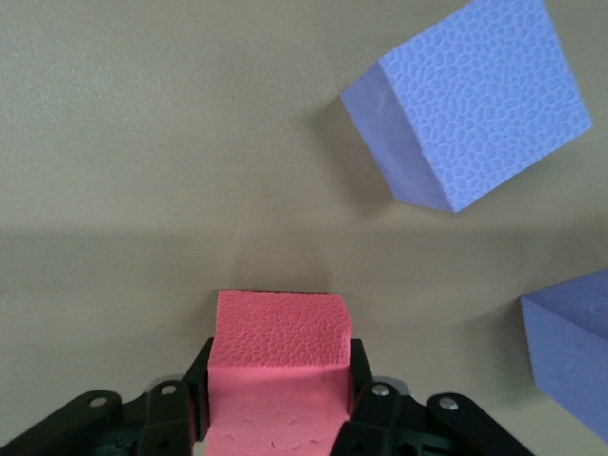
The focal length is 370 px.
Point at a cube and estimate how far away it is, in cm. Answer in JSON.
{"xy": [469, 102], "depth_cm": 12.2}
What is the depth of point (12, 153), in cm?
16.3
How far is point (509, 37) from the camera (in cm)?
12.0
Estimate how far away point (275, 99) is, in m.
0.171
